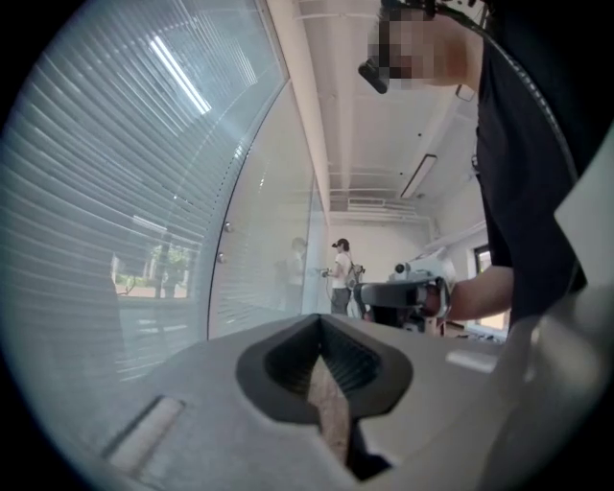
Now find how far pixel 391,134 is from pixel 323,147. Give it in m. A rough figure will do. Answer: 1.26
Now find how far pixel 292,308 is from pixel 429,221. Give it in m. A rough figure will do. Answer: 3.91
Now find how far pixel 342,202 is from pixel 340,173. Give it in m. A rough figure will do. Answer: 0.96
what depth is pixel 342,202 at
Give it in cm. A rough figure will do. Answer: 389
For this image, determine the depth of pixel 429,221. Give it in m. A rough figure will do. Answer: 3.10
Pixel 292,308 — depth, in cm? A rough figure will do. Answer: 109
